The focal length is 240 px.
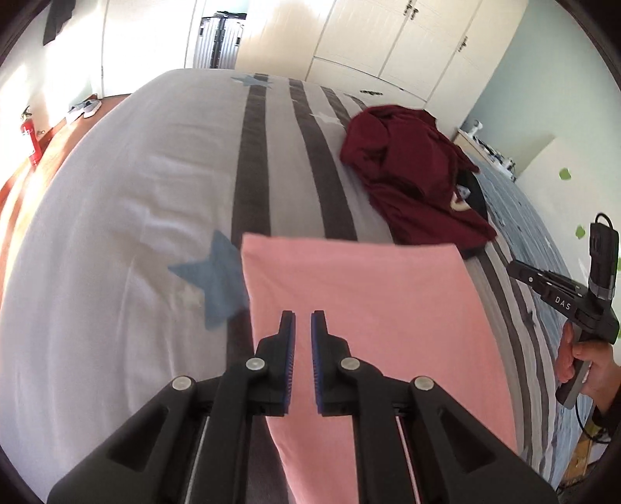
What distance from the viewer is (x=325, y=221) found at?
0.880 feet

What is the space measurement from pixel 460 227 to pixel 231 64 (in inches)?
51.78

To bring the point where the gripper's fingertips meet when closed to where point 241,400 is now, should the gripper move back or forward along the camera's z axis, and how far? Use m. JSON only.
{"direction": "back", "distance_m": 0.071}

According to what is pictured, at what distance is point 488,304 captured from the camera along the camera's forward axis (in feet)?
0.93

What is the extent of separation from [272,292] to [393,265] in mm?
140

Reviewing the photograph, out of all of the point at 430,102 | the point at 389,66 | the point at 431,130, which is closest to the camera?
the point at 431,130

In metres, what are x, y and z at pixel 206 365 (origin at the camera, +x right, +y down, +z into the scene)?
(-0.072, 0.083, 0.152)

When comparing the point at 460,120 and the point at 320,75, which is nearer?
the point at 320,75

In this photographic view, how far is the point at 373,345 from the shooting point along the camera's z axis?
0.19 meters

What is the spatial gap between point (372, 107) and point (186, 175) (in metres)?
0.29

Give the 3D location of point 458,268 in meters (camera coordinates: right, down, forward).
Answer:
(0.217, 0.021, 0.284)

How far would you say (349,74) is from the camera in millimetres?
1022

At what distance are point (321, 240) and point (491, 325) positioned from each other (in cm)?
28.4

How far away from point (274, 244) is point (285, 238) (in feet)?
0.05

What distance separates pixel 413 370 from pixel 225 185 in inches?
11.01

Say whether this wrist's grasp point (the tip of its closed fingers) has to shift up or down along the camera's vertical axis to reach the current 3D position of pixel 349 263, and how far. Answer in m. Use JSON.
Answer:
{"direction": "up", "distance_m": 0.025}

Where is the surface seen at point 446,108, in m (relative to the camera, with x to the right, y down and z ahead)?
(0.955, -0.976, 1.175)

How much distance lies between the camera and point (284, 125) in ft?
1.24

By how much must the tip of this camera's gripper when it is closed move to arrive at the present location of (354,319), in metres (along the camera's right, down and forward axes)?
(0.044, 0.024, 0.072)

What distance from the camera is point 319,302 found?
0.20 metres

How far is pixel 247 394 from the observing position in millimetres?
64

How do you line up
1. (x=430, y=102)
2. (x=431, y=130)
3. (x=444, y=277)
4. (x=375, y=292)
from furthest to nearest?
(x=430, y=102)
(x=431, y=130)
(x=444, y=277)
(x=375, y=292)

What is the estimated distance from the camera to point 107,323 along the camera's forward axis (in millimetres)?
138

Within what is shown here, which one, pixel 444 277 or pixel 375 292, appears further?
pixel 444 277

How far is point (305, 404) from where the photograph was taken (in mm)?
152

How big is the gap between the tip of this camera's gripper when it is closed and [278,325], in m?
0.06

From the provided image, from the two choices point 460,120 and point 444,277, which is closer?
point 444,277
